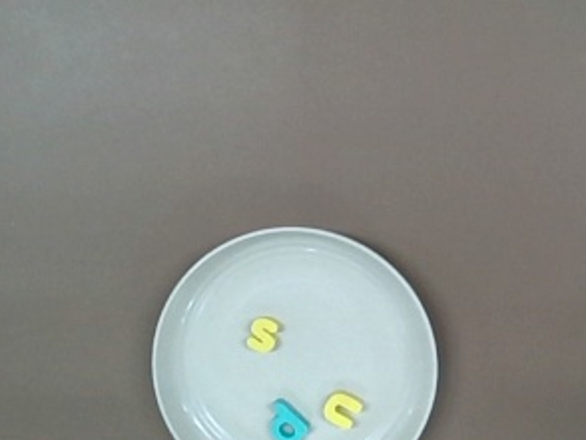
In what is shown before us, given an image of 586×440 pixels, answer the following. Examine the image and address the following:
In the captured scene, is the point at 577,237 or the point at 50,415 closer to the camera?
the point at 577,237

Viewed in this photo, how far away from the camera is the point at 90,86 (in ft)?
1.853

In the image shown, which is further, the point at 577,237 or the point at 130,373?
the point at 130,373

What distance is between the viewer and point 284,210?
55.0 cm

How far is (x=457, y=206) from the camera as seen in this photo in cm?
52.8

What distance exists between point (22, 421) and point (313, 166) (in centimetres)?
29.1

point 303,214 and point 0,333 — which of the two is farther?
point 0,333

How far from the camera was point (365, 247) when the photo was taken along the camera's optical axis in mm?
517

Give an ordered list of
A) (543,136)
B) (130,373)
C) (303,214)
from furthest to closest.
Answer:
(130,373), (303,214), (543,136)

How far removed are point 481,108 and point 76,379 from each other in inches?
13.92

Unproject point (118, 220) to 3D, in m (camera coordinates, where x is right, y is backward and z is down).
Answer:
(-0.122, -0.573, 0.000)

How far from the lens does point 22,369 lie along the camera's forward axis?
0.600 m

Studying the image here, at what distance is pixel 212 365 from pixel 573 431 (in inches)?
10.37

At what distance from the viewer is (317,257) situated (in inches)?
21.28

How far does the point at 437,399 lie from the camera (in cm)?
54.6

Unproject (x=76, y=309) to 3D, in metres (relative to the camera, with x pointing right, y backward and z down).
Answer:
(-0.154, -0.587, 0.065)

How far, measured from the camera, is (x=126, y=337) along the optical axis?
58.3cm

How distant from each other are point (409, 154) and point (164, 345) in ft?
0.711

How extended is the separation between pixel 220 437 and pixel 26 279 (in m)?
0.181

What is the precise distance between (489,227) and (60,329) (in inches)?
12.59

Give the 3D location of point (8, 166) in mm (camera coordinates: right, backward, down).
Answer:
(-200, -583, -39)

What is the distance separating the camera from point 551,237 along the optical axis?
519mm

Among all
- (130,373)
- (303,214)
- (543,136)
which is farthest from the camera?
(130,373)
